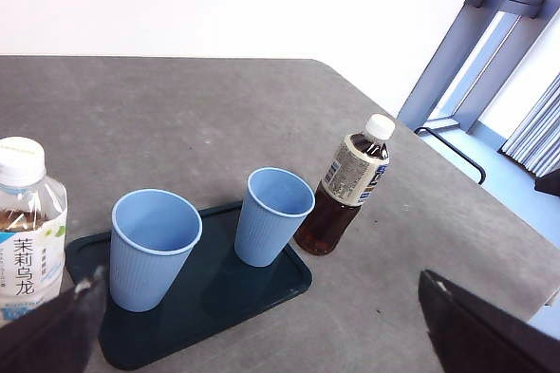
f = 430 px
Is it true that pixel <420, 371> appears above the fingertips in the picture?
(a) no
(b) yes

(a)

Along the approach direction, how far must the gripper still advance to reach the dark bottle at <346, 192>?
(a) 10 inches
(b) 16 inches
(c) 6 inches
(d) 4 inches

(b)

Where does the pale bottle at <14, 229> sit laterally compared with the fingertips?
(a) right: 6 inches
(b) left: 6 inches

(b)

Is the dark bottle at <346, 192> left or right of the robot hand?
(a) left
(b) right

(b)

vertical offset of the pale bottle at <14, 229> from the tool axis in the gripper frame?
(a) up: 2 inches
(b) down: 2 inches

(b)

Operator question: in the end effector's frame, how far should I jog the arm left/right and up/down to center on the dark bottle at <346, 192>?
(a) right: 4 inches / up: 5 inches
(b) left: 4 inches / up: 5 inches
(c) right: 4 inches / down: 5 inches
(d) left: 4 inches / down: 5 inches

(c)

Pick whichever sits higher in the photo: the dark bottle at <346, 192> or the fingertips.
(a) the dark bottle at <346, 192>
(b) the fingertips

(a)

